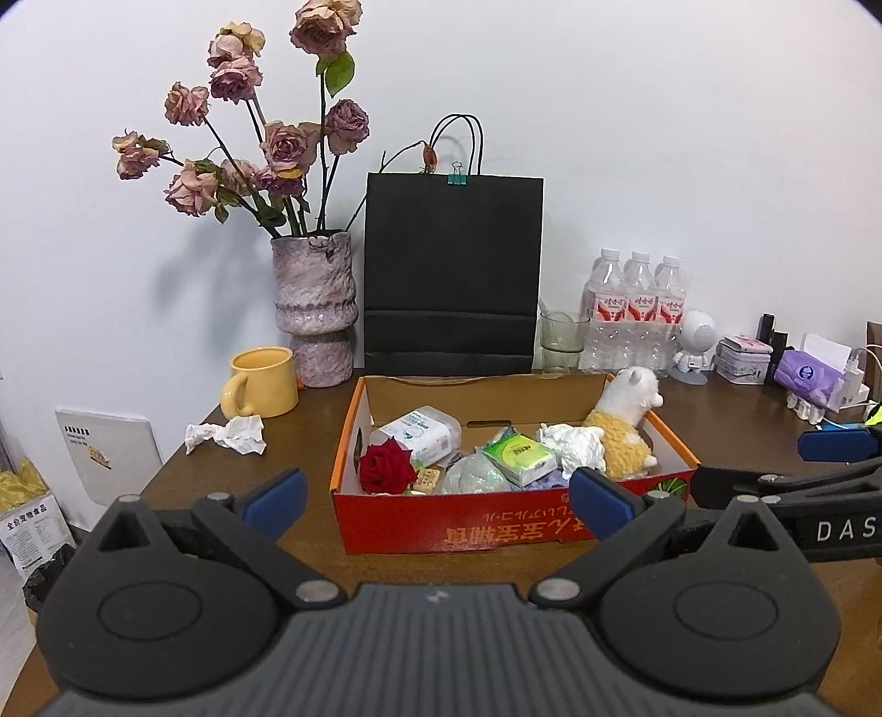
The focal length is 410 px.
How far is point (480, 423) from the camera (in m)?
0.549
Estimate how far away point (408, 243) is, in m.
0.572
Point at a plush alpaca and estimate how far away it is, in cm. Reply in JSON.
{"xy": [623, 431], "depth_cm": 41.2}
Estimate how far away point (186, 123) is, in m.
0.412
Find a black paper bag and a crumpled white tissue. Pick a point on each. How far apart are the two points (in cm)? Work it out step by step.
Black paper bag: pixel (452, 275), depth: about 58.7 cm
Crumpled white tissue: pixel (226, 433), depth: about 48.0 cm
Offset in the image plane: about 36.8 cm
Depth offset = 58.7 - 48.0 = 10.7 cm
Straight-line distance = sqrt(offset in the image plane^2 + depth offset^2) = sqrt(36.8^2 + 10.7^2) = 38.3 cm
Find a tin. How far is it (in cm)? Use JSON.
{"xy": [741, 359], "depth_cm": 66.6}
